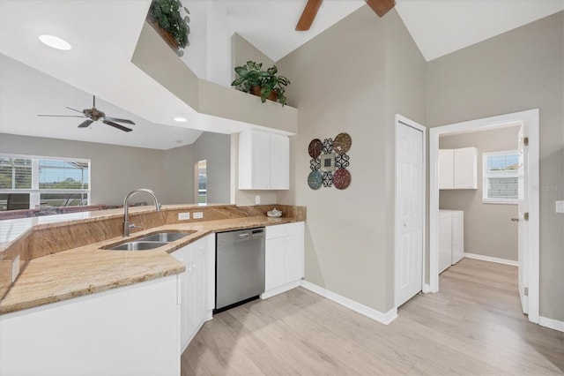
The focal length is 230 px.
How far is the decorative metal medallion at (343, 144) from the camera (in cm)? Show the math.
Opposite edges: (342, 132), (342, 154)
True size ≈ 25.8 cm
Size in the image = 154 − 132 = 22 px
Depth = focal length × true size / size in the image = 230 × 25.8 / 22 = 269.7 cm
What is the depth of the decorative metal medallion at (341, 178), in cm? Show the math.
Opposite edges: (342, 167), (342, 190)
True size ≈ 26.3 cm
Size in the image = 190 − 167 = 23 px
Depth = focal length × true size / size in the image = 230 × 26.3 / 23 = 263.0 cm
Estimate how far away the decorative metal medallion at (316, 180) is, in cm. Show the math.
Opposite edges: (315, 170), (315, 190)
True size ≈ 26.2 cm
Size in the image = 190 − 170 = 20 px
Depth = focal length × true size / size in the image = 230 × 26.2 / 20 = 301.3 cm
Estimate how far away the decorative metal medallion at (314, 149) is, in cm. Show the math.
Opposite edges: (315, 138), (315, 158)
True size ≈ 26.6 cm
Size in the image = 158 − 138 = 20 px
Depth = focal length × true size / size in the image = 230 × 26.6 / 20 = 305.9 cm
